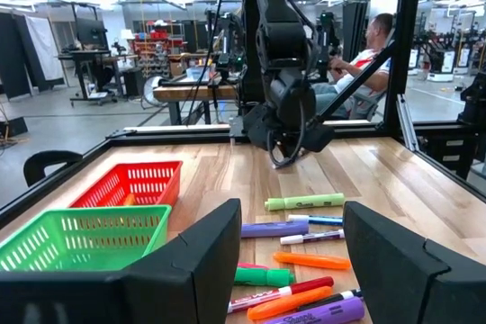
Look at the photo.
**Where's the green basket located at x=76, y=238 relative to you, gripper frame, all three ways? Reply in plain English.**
25.1 cm left, 15.1 cm down and 20.6 cm forward to reach the green basket located at x=76, y=238.

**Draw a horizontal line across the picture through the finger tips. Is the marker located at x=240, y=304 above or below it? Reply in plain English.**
In the picture, the marker located at x=240, y=304 is below the finger tips.

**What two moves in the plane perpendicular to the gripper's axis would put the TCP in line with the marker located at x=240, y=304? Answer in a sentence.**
The in-plane displacement from the gripper axis to the marker located at x=240, y=304 amounts to 4.1 cm left and 16.7 cm down.

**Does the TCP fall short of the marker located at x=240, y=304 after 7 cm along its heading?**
Yes.

